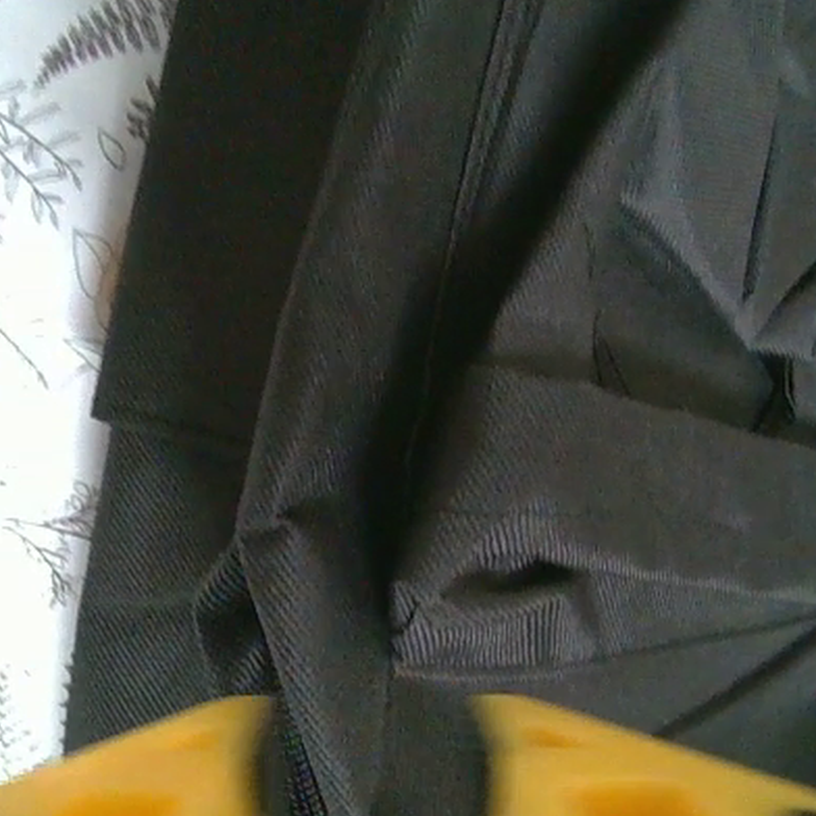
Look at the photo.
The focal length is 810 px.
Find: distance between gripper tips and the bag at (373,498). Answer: 4.5 cm
